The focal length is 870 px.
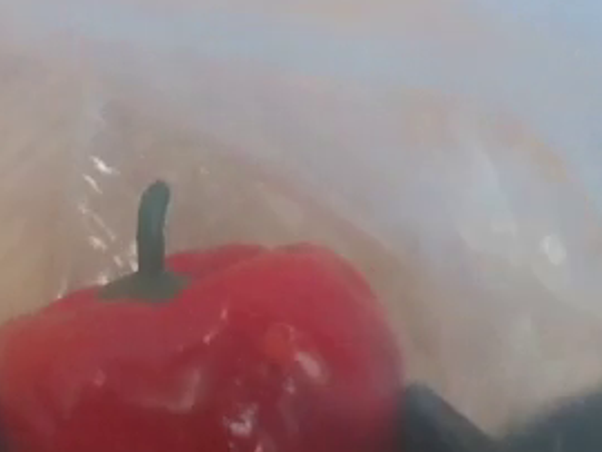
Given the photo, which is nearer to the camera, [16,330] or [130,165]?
[16,330]

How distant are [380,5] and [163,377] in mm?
146

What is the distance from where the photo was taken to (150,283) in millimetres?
134

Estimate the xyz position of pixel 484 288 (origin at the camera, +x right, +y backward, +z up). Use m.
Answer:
(0.047, -0.232, -0.017)

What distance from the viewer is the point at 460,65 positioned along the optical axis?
0.243 metres

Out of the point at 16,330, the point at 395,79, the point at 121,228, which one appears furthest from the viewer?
the point at 395,79

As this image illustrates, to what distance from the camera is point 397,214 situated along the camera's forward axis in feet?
0.740

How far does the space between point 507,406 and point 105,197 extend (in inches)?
4.55

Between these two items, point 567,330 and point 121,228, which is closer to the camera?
point 121,228

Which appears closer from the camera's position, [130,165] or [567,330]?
[130,165]

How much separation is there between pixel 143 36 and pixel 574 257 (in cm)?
13.0

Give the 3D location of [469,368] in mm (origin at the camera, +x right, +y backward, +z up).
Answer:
(42, -226, -37)

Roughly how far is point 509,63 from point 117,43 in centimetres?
11.0

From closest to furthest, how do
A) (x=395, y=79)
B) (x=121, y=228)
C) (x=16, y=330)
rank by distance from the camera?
(x=16, y=330) < (x=121, y=228) < (x=395, y=79)

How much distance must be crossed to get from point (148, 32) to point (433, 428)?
4.90 inches

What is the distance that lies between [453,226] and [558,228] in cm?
3.4

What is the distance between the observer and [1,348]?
0.428ft

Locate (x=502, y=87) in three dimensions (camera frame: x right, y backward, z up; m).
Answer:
(0.054, -0.247, 0.037)

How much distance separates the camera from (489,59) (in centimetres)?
24.7

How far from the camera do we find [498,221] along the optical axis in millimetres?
238

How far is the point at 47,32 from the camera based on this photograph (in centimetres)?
19.7

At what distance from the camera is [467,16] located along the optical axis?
24.7cm

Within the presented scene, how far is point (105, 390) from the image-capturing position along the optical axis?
11.8cm
